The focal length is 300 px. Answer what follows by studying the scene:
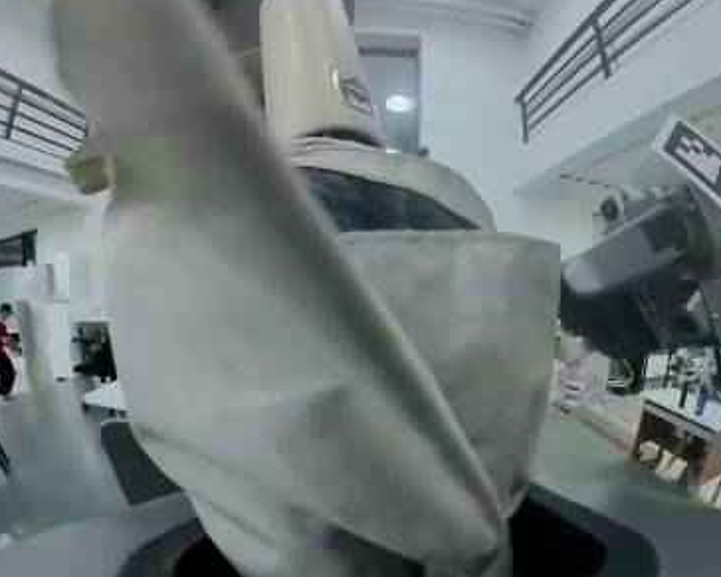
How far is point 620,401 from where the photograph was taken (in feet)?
8.122

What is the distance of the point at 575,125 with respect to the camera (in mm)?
2224

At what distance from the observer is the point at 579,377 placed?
8.760 feet

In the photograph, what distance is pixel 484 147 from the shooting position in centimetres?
321.4

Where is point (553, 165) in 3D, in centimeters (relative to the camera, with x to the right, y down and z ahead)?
(192.0, -131.2, 260.0)

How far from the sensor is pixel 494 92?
319.7cm

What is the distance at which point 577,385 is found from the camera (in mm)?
2639

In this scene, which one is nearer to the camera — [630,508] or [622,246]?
[622,246]

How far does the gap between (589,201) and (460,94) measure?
2083mm

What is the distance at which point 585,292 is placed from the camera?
12.6 cm

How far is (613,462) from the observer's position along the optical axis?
1342mm

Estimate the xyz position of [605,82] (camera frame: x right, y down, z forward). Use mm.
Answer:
(1957, -1812, 1785)

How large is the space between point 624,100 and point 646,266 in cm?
277.0

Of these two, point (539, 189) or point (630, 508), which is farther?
point (539, 189)

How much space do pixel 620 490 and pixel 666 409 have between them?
588 mm

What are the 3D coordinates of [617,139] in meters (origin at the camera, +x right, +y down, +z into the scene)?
(2.076, -1.323, 1.866)

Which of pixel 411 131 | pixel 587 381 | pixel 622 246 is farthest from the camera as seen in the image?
pixel 411 131

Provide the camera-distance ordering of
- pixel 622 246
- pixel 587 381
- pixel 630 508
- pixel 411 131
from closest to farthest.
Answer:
pixel 622 246 → pixel 630 508 → pixel 587 381 → pixel 411 131

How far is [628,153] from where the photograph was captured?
2.047 meters

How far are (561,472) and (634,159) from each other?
2.930 metres

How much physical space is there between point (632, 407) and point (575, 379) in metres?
0.730

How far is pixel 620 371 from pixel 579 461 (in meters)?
2.025
